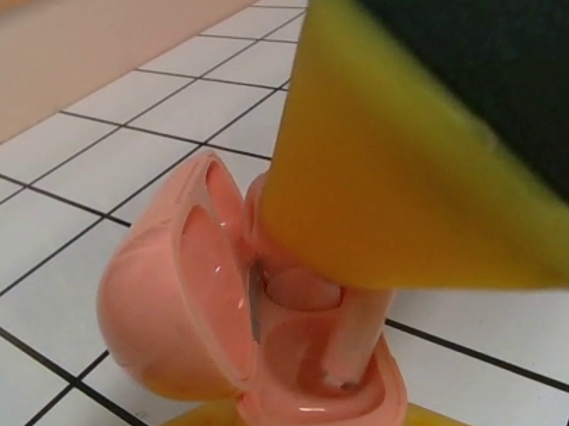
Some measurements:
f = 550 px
From where the picture was taken, the surface at (164,238) is about 6 centimeters away.
Looking through the camera, the surface at (278,183) is about 6 centimeters away.
Of the surface at (330,411) and the surface at (188,171), the one in front from the camera's view is the surface at (330,411).
Between the surface at (111,411) and the surface at (340,341), the object deeper in the scene is the surface at (111,411).
In the real scene, the surface at (278,183) and the surface at (111,411) are separated by 22 centimeters, point to point.
